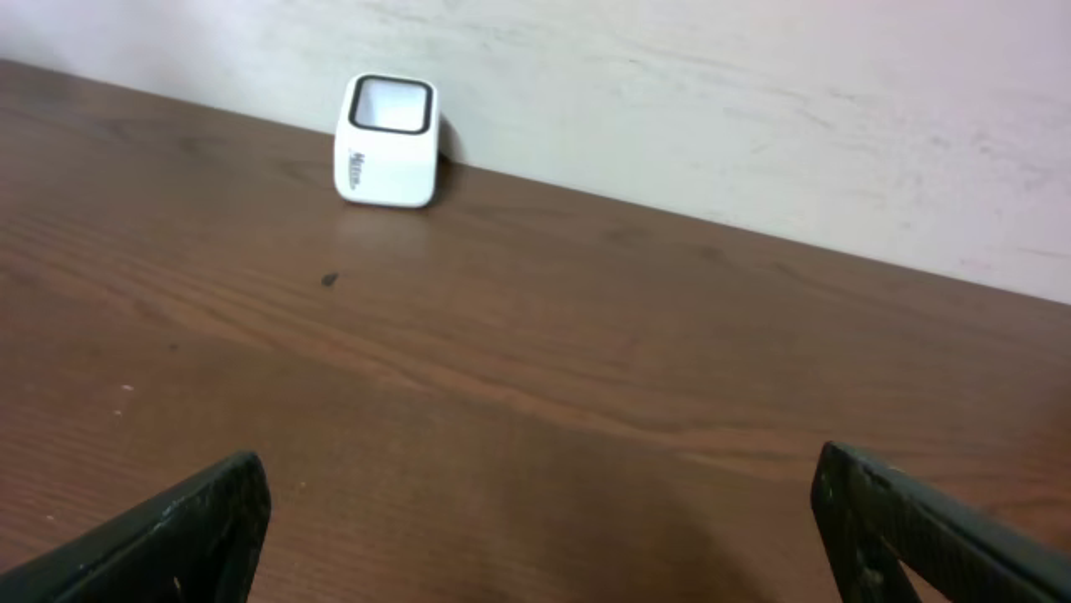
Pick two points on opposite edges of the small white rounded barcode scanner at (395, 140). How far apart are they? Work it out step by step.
Real size ≈ 8.6 cm
Endpoints: (335, 135), (437, 145)
Apparent size = √((437 − 335)² + (145 − 135)²) = 102 px
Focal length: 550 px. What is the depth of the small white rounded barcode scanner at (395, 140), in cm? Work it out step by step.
Distance from the camera = focal length × real size ÷ apparent size = 550 × 8.6 ÷ 102 = 46.4 cm
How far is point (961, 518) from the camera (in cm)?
6.7
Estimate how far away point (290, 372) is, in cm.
31.2
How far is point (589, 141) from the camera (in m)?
0.561
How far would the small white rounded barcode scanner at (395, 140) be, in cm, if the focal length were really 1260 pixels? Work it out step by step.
Distance from the camera = focal length × real size ÷ apparent size = 1260 × 8.6 ÷ 102 = 106.2 cm
